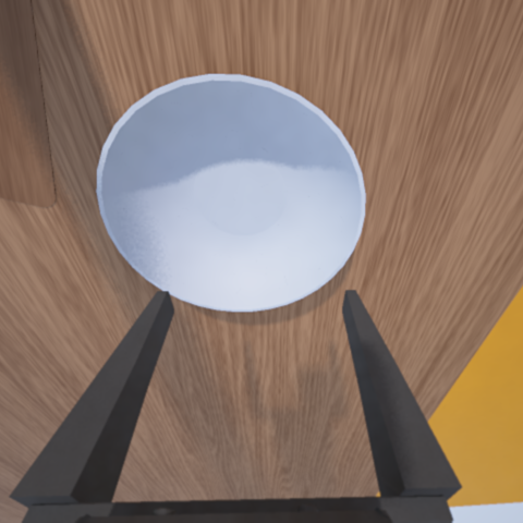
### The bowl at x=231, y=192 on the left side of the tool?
yep

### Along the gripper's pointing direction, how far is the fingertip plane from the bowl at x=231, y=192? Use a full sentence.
In the gripper's forward direction, the gap from the tips to the bowl at x=231, y=192 measures 12.8 centimeters.

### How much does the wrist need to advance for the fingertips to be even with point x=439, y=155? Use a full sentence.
Looking down the gripper's axis, the fingertips are behind point x=439, y=155 by 13.8 centimeters.

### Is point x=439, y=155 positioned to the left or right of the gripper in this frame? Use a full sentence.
Relative to the end effector, point x=439, y=155 falls on the right.

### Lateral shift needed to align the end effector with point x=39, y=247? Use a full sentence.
The lateral shift required before the jaws line up with point x=39, y=247 is 21.5 centimeters to the left.

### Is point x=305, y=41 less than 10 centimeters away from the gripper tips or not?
nope

